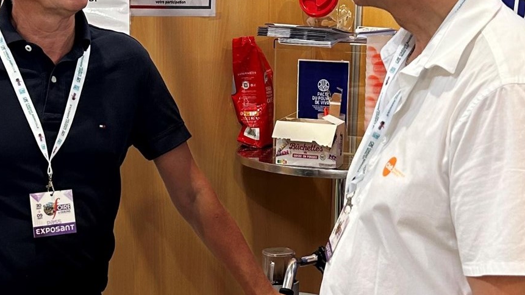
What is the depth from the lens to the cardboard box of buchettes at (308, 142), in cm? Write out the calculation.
Edge pixels: (273, 142), (343, 142)
Physical size across the line of sight ≈ 21.0 cm
Size in pixels = 343 - 273 = 70 px
Focal length ≈ 790 px
Distance from the camera = focal length · physical size / size in pixels = 790 · 21.0 / 70 = 237.0 cm
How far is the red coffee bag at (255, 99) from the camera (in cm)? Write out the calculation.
Edge pixels: (252, 36), (252, 148)
Physical size across the line of sight ≈ 36.0 cm
Size in pixels = 148 - 36 = 112 px
Distance from the camera = focal length · physical size / size in pixels = 790 · 36.0 / 112 = 253.9 cm
